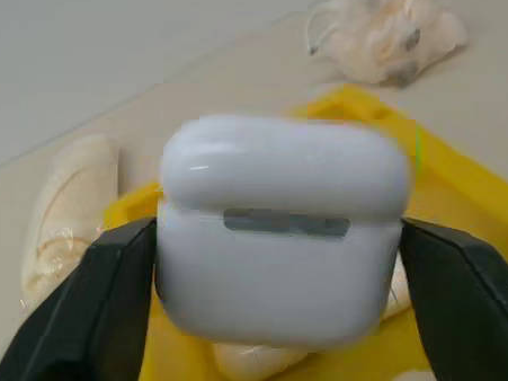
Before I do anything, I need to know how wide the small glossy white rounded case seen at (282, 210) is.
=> Best guess: 4.9 cm.
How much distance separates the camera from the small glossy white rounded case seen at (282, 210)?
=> Looks like 8.6 cm.
